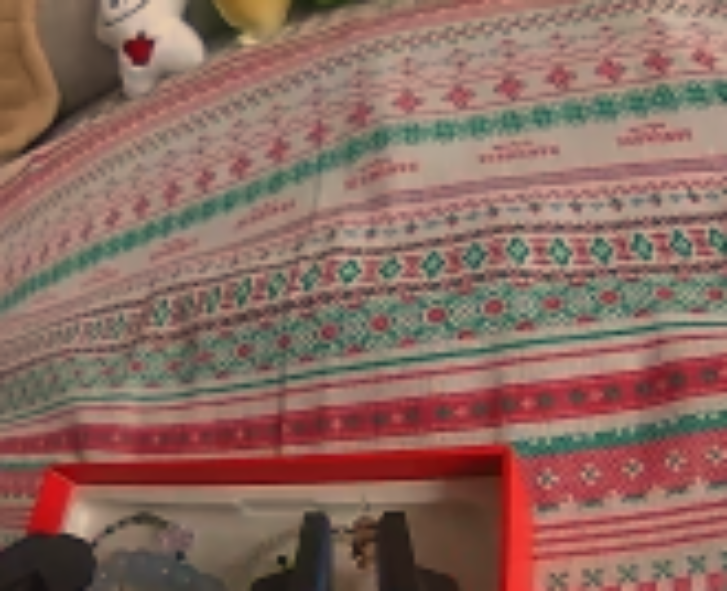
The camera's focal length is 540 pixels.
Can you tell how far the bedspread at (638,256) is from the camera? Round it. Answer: About 0.20 metres
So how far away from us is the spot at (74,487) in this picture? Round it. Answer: About 0.19 metres
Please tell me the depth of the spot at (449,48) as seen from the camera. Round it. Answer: About 0.31 metres
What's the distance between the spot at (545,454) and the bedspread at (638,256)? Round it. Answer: About 0.09 metres
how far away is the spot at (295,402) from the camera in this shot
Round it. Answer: About 0.22 metres
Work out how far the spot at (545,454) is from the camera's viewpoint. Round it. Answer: About 0.17 metres
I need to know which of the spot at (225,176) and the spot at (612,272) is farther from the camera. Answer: The spot at (225,176)
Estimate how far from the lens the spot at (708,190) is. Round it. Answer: About 0.21 metres
